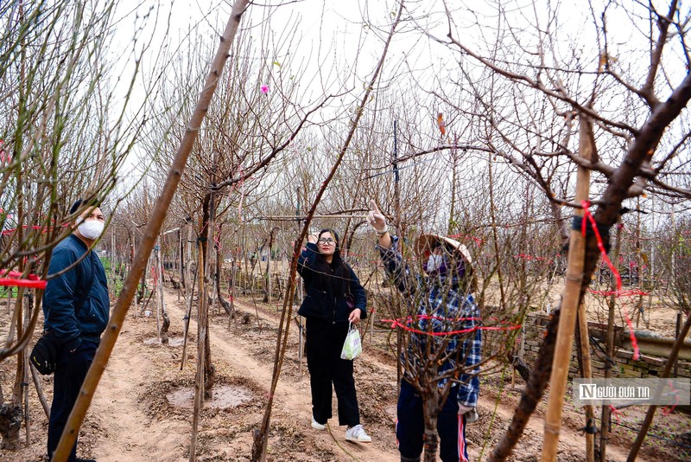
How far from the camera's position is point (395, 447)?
395cm

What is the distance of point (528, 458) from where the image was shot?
12.4 feet

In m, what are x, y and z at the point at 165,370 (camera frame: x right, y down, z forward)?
(-2.63, 2.03, 6.09)

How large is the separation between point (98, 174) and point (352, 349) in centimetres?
256

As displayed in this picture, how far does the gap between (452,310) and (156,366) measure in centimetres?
552

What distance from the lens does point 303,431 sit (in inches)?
161

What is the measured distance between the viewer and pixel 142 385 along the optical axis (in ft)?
18.4

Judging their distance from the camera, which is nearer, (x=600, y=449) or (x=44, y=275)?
(x=44, y=275)

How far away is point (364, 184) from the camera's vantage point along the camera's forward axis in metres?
6.33

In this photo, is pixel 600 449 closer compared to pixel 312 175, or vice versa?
pixel 600 449

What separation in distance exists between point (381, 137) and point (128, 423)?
4899mm

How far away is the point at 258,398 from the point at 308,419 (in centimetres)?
89

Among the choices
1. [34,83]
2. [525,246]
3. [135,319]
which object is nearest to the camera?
[34,83]

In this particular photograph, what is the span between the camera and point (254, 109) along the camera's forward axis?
390cm

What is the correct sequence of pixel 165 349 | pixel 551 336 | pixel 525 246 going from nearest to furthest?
pixel 551 336
pixel 525 246
pixel 165 349

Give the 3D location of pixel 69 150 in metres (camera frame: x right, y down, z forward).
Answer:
(-1.92, -0.56, 2.90)

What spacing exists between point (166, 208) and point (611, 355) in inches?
162

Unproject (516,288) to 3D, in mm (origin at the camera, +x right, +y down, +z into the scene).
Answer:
(1062, 358, 2602)

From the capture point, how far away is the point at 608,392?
145 centimetres

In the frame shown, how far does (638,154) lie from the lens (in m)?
0.90

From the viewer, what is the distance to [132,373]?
6.15 metres

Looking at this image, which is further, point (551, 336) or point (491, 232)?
point (491, 232)

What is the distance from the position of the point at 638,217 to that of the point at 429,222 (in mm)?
4923
